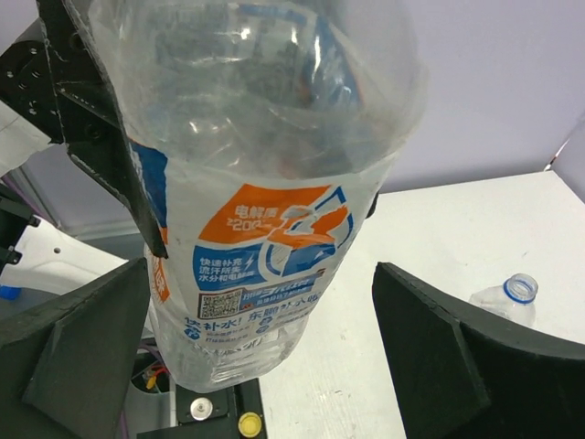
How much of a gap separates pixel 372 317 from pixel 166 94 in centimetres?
62.3

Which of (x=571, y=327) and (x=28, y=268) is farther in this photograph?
(x=571, y=327)

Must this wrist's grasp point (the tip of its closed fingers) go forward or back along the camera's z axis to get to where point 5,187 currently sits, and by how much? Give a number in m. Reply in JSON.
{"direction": "forward", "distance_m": 0.227}

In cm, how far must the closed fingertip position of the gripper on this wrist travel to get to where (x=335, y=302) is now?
53.2

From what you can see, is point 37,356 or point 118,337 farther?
point 118,337

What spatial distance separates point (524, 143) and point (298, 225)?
0.886 meters

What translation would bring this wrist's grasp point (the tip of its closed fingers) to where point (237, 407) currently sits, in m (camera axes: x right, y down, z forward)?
(-0.065, 0.242, 0.396)

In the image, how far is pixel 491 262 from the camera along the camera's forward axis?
0.725 m

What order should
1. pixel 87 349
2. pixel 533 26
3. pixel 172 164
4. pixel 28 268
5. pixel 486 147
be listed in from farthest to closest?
1. pixel 486 147
2. pixel 533 26
3. pixel 28 268
4. pixel 87 349
5. pixel 172 164

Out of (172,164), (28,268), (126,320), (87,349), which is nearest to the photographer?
(172,164)

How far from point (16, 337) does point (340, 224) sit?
6.9cm

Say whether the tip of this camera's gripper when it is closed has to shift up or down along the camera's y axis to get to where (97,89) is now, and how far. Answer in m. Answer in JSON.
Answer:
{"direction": "up", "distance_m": 0.058}

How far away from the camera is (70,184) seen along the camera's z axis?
0.659 m

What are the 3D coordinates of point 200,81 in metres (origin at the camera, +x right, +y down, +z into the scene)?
(-0.015, -0.023, 0.064)

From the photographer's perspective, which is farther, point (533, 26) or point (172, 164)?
point (533, 26)

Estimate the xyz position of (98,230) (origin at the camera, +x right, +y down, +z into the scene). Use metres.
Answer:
(-0.372, 0.022, 0.736)

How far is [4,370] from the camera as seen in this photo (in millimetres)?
64

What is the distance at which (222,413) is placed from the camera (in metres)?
0.530

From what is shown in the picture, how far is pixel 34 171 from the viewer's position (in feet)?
2.048

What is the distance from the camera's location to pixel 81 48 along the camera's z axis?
0.111 meters

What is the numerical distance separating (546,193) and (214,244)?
0.934 meters

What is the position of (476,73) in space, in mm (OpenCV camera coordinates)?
(302, -240, 666)

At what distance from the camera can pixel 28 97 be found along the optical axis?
23.4cm

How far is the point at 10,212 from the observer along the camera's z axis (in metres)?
0.374

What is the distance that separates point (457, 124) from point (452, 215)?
0.173 m

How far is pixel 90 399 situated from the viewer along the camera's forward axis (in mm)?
96
